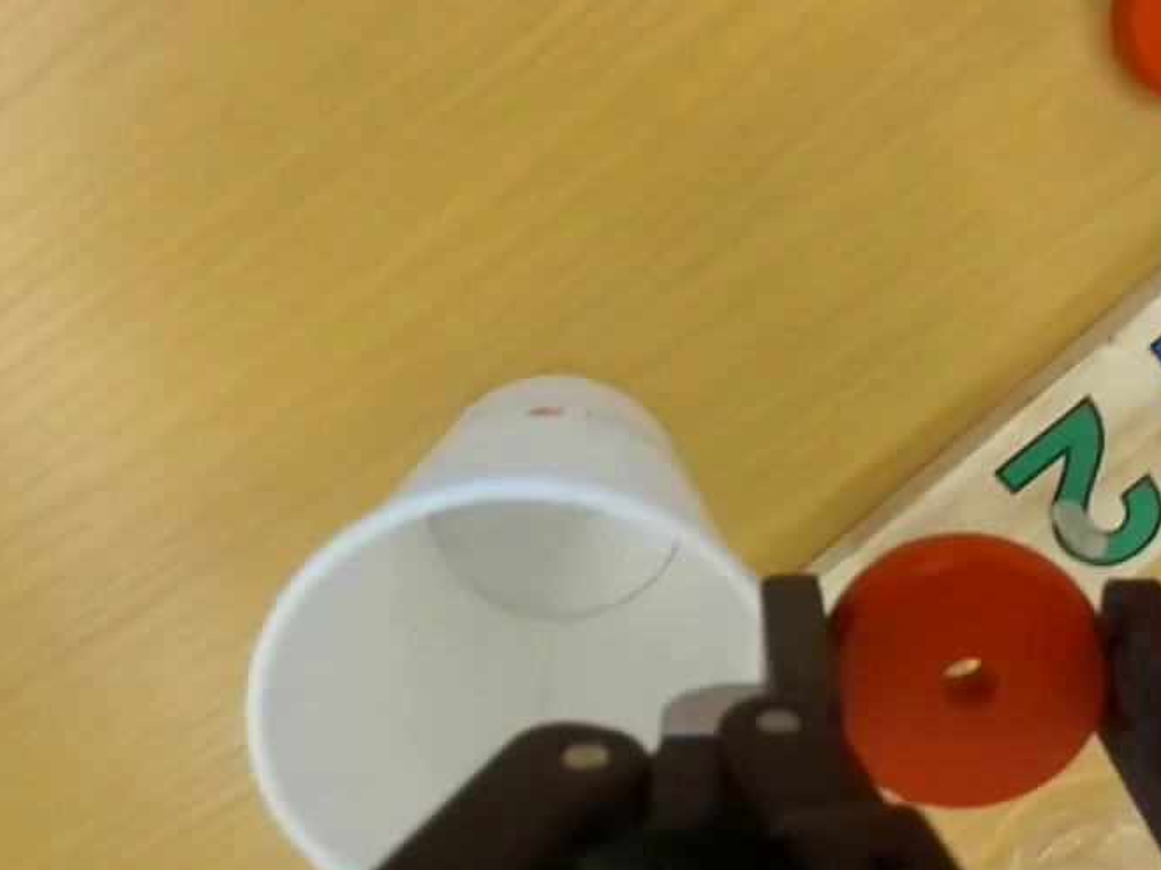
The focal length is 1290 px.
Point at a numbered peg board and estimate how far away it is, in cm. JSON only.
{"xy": [1100, 439], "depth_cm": 30.6}
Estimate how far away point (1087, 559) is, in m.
0.317
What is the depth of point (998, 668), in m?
0.159
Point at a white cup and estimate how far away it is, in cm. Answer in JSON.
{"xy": [536, 597], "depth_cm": 31.9}
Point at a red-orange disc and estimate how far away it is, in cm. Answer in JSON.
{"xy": [959, 620], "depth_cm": 15.8}
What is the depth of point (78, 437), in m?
0.299
